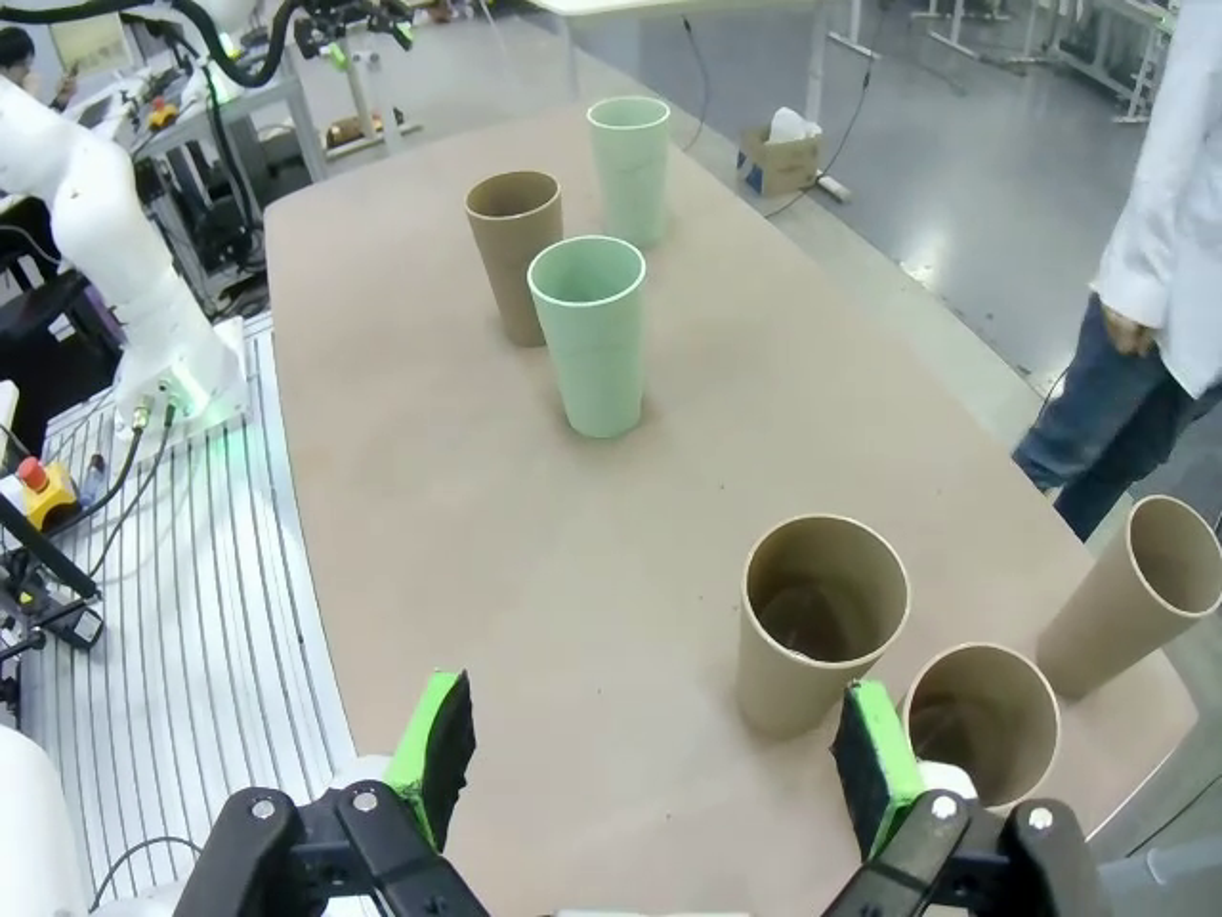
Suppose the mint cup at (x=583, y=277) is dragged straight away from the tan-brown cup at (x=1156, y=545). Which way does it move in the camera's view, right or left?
left
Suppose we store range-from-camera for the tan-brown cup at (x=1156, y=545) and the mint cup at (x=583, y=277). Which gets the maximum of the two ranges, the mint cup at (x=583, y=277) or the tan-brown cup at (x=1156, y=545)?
the mint cup
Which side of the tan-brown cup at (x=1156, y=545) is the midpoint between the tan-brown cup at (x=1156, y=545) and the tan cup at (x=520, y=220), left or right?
left
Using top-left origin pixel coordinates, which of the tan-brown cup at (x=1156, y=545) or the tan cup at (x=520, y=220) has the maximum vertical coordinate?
the tan-brown cup
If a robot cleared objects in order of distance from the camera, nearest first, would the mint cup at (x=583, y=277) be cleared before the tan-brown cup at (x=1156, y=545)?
no
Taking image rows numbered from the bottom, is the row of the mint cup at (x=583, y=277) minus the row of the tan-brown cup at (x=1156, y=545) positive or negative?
positive
